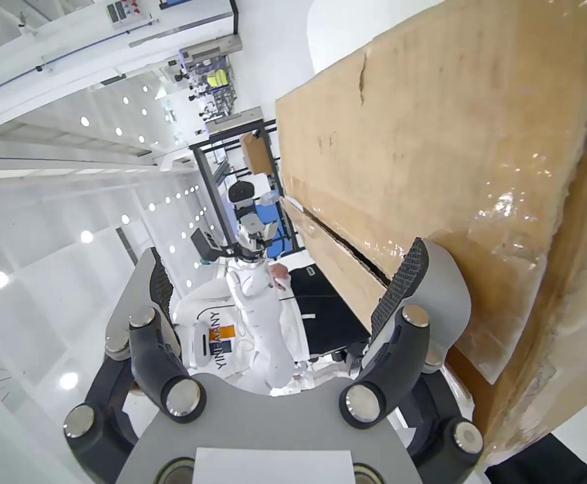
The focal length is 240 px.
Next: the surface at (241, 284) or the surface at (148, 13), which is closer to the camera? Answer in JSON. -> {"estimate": "surface at (241, 284)"}
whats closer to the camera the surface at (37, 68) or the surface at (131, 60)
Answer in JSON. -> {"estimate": "surface at (37, 68)"}
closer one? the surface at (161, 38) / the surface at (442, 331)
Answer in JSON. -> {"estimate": "surface at (442, 331)"}
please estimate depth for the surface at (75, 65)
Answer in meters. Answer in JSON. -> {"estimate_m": 2.79}
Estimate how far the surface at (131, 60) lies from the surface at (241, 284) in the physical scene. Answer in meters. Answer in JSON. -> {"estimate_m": 4.46}
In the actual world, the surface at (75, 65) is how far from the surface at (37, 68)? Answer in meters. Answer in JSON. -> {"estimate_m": 0.47}
